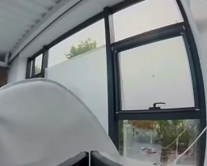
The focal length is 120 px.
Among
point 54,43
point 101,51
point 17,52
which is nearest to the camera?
point 101,51

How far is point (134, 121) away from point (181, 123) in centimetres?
51.5

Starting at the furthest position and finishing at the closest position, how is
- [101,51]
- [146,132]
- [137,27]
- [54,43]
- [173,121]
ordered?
[54,43] > [101,51] > [137,27] > [146,132] > [173,121]

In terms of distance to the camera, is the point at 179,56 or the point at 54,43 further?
the point at 54,43

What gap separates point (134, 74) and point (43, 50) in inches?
97.90

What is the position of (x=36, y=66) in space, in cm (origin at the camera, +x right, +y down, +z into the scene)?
(-184.0, -47.2, 306.9)

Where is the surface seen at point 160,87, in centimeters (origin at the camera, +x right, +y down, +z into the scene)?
(61.6, 4.8, 127.7)

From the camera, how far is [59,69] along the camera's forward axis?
7.813ft

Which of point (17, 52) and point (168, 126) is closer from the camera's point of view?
point (168, 126)

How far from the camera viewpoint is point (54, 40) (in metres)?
2.635

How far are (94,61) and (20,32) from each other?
2325 mm

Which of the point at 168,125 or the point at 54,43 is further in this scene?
the point at 54,43

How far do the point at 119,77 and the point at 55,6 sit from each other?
1.813 meters

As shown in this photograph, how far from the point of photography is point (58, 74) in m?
2.363

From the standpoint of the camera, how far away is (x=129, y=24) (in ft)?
5.400

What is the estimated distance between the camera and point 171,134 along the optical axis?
1.155m

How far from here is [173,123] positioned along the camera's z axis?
45.92 inches

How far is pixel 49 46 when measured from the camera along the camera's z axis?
277.2 centimetres

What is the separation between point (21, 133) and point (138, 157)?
1487mm

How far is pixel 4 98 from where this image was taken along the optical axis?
17.1 centimetres

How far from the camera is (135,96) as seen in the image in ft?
4.662

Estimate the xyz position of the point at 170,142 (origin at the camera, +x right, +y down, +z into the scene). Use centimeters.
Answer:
(72.0, 61.7, 114.5)

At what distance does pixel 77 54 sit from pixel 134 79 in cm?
120.9
